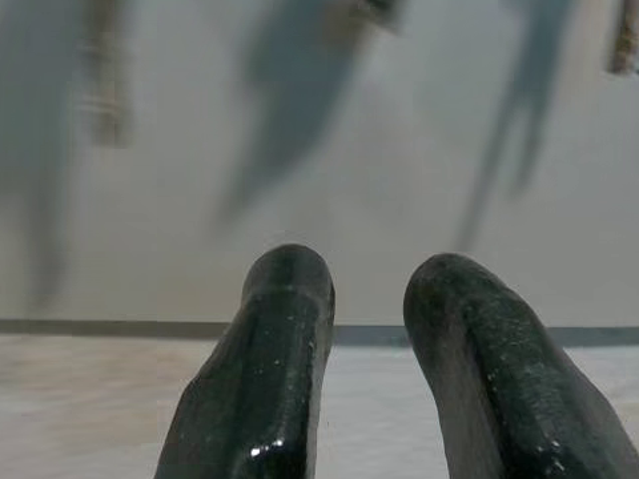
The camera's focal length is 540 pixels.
Along the camera's viewing axis, the spot at (x=73, y=369) is 7.3 inches out.
The depth gap between the spot at (x=205, y=427) and the farther spot at (x=3, y=155) is 3.4 inches.
In the depth comparison of the spot at (x=20, y=136) and the spot at (x=621, y=446), the closer one is the spot at (x=621, y=446).
The spot at (x=115, y=406) lies at a distance from the spot at (x=20, y=136) of about 4.0 inches.
From the spot at (x=3, y=155) to the spot at (x=73, y=369) it is 3.0 inches.
